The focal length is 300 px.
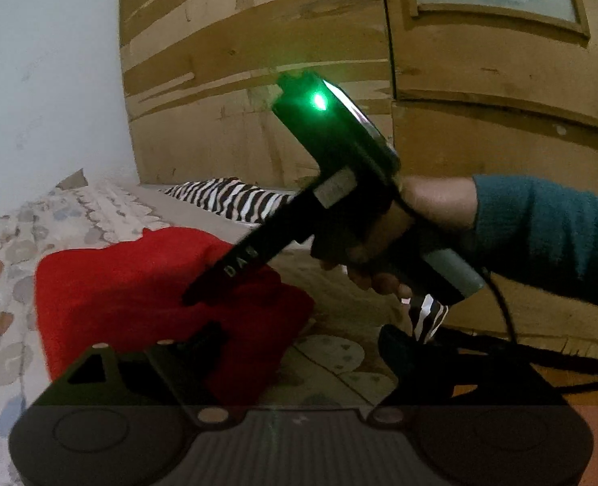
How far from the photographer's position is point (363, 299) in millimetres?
265

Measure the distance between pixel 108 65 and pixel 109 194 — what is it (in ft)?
3.576

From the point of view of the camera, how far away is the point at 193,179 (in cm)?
118.2

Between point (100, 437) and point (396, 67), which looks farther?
point (396, 67)

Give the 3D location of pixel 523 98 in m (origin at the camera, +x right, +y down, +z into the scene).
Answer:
(0.483, -0.320, 0.452)

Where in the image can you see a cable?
[503, 304]

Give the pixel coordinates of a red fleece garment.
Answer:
(137, 299)

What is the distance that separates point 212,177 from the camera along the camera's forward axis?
110.4cm

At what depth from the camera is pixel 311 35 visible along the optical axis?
66.3 cm

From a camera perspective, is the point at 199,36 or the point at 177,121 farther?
the point at 177,121

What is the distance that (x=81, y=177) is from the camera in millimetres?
1000

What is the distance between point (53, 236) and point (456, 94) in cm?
89.8

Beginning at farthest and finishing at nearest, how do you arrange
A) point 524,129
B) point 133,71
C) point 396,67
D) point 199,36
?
point 133,71 → point 199,36 → point 396,67 → point 524,129

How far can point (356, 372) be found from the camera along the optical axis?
0.610 feet

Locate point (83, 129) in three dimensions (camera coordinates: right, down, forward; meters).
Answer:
(-1.056, -0.572, 1.104)

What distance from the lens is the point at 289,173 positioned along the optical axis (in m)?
0.899

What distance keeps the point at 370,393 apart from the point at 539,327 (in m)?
0.751

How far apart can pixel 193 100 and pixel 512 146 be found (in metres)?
1.047

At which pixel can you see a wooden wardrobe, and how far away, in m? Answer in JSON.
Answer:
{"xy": [459, 77], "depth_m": 0.521}

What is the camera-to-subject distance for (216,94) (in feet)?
3.029

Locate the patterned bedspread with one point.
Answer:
(8, 259)
